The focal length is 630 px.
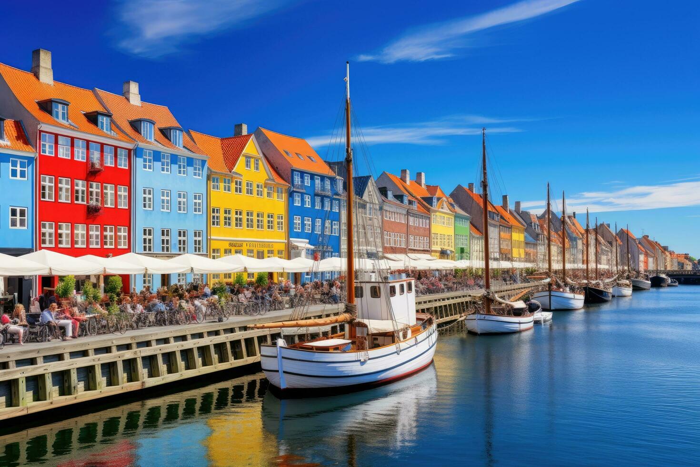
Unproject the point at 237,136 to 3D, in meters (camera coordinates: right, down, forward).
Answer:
(-9.42, -8.11, 52.81)

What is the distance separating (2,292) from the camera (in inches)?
1217

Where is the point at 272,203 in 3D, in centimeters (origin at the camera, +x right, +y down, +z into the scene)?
(-658, -256, 5338)

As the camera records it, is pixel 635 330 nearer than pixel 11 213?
No

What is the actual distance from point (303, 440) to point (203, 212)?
31.7 m

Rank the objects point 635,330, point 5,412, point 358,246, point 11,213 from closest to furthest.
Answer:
1. point 5,412
2. point 358,246
3. point 11,213
4. point 635,330

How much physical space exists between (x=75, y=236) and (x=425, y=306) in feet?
75.5

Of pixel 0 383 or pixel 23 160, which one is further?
pixel 23 160

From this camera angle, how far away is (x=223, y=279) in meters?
45.8

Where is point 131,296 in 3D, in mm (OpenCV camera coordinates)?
(-9837, 2837, 28375)

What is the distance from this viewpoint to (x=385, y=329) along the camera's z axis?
24.8 m

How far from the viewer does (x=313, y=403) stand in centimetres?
2083

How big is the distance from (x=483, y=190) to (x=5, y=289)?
97.1 feet

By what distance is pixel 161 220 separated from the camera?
43281 mm

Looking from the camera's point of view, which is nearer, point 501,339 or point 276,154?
point 501,339

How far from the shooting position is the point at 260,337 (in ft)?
90.6

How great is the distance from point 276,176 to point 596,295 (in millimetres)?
43284

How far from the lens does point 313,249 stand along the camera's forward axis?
2233 inches

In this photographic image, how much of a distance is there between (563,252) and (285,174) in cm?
3126

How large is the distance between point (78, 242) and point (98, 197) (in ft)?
10.6

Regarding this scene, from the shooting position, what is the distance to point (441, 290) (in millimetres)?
51281

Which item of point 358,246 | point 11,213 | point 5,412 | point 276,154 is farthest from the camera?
point 276,154

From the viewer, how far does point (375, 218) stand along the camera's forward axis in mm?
63188
